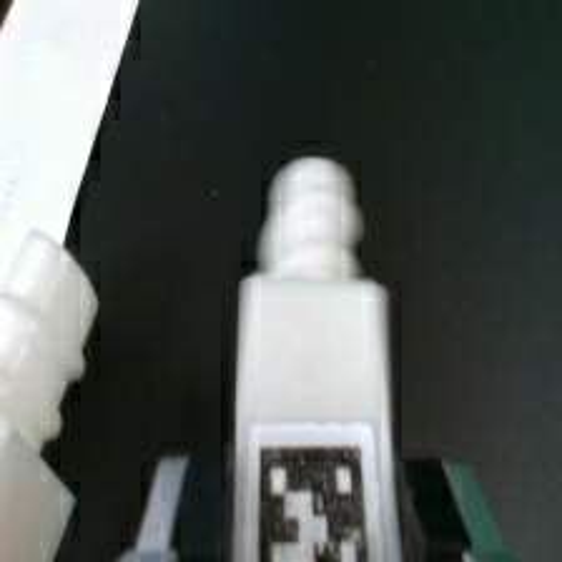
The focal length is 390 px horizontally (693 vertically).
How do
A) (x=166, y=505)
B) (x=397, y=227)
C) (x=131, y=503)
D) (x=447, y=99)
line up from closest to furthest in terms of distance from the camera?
(x=166, y=505) → (x=131, y=503) → (x=397, y=227) → (x=447, y=99)

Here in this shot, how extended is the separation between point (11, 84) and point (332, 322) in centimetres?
13.9

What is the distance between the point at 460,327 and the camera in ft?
0.407

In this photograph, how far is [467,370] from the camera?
0.120 m

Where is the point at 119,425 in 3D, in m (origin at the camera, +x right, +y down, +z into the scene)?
(-0.046, 0.023, 0.111)

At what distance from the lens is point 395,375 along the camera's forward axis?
0.118 meters

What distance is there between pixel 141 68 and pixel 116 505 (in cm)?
9.5

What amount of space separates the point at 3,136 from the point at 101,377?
70mm

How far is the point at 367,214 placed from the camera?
5.38 inches

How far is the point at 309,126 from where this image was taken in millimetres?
148

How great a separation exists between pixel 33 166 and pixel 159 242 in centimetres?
4.8

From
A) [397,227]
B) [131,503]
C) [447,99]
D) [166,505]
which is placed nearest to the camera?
[166,505]

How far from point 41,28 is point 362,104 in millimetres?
129

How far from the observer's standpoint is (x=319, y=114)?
0.151 metres

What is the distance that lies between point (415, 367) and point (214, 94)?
0.092 metres

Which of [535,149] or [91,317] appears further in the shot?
[535,149]

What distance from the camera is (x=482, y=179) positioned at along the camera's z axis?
14.3 cm

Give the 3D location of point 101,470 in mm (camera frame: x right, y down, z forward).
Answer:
(-49, 29, 107)

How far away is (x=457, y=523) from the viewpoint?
71 millimetres

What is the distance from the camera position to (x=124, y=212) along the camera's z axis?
133mm

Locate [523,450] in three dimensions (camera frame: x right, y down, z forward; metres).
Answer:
(0.067, 0.028, 0.112)

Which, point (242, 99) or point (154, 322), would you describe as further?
point (242, 99)
